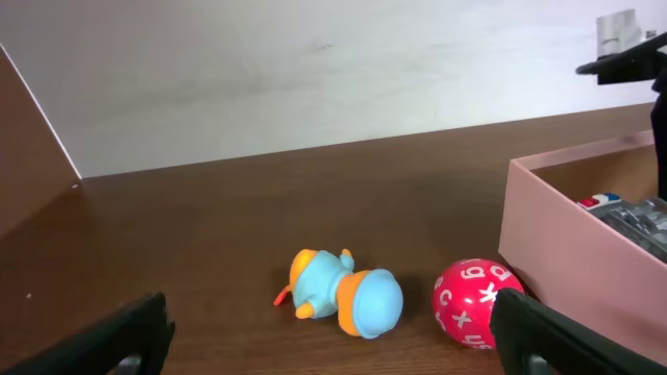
Question: When swapping the red ball and the blue-and-orange duck toy, which object travels toward the right of the frame: the red ball or the blue-and-orange duck toy?
Answer: The blue-and-orange duck toy

Question: If a person described the blue-and-orange duck toy as being to the left of the red ball here, did they make an error?
Answer: No

